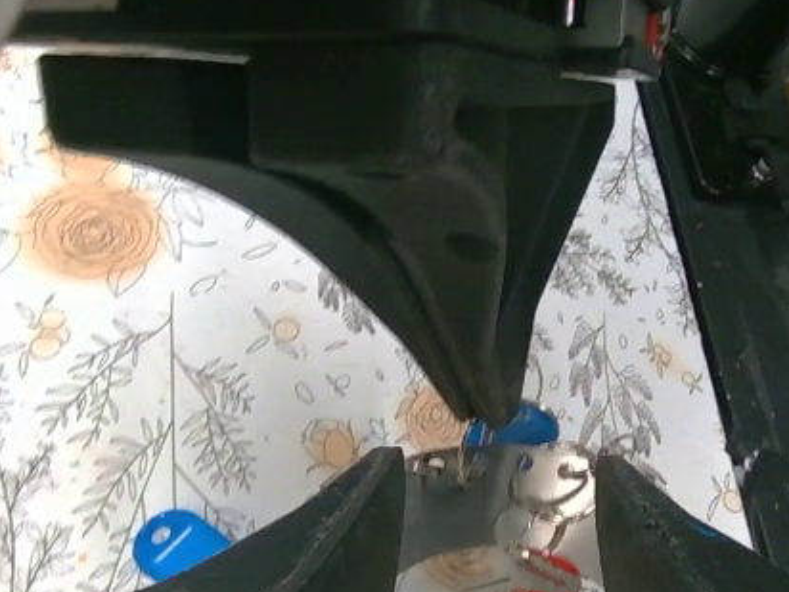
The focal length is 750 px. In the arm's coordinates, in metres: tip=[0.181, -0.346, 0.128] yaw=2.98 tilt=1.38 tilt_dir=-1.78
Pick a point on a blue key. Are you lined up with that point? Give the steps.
Blue key: at (177, 539)
Spot straight below the gripper: (453, 535)
Error right in the picture ≈ -0.074 m
Error up in the picture ≈ 0.009 m
Picture right, in the arm's axes = (cos(yaw), sin(yaw)) = (cos(2.98), sin(2.98)) = (-0.987, 0.161)
Picture up, in the arm's axes = (-sin(yaw), cos(yaw)) = (-0.161, -0.987)
Move = error right × picture right + error up × picture up = -0.074 × (-0.987, 0.161) + 0.009 × (-0.161, -0.987) = (0.072, -0.021) m
Target = tip + move = (0.181, -0.346) + (0.072, -0.021) = (0.253, -0.367) m
Distance to move = √(0.072² + (-0.021)²) = 0.075 m
Lined up (within 0.02 m)? 0.075 ≥ 0.02, so no
